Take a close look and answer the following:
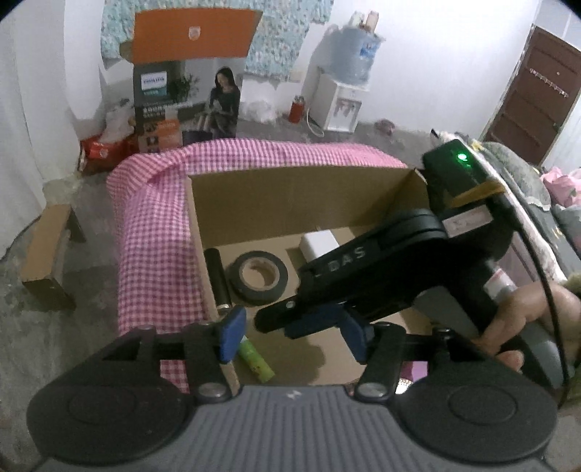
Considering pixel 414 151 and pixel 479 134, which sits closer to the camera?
pixel 414 151

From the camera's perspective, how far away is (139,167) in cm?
38.6

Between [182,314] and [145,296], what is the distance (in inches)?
1.93

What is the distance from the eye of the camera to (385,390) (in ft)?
0.197

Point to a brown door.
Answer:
[534, 98]

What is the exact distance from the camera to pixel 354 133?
5.950 feet

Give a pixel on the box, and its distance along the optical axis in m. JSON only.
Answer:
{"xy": [291, 196], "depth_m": 0.326}

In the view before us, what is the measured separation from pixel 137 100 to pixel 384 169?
3.150 ft

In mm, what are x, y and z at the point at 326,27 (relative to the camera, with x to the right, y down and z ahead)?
(212, -1453, 1317)

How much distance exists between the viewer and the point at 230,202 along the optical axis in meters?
0.295

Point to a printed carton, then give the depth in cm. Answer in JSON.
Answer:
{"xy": [189, 98], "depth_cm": 90.2}

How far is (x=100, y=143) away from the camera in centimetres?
94.7

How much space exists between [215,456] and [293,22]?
1.893 meters

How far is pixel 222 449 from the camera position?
4.1 centimetres

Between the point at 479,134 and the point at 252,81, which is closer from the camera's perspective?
the point at 252,81

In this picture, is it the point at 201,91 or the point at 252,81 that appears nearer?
the point at 201,91

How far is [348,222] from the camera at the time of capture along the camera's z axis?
0.410m

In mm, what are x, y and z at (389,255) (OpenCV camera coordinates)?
(48, 3, 129)

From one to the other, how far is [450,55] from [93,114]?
266.1 centimetres

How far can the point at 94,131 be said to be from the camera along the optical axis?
1060 mm

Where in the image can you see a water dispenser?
[341, 98]
